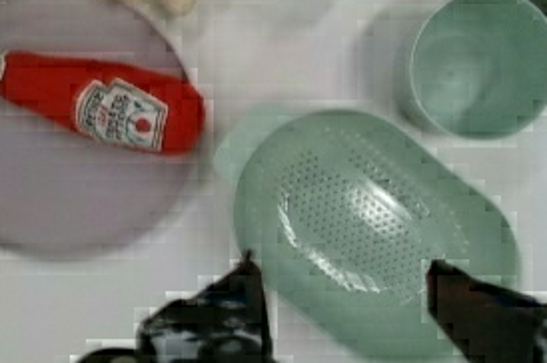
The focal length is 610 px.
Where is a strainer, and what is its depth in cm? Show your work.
Position in the image: (354, 210)
Opposite edges: (295, 304), (420, 146)
Size in pixels = sqrt((420 - 295)^2 + (304 - 146)^2) = 201 px
Real size ≈ 17.8 cm
Distance = focal length * real size / size in pixels = 610 * 17.8 / 201 = 54.0 cm
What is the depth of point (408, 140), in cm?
54.1
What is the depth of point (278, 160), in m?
0.553
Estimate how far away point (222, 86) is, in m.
0.589
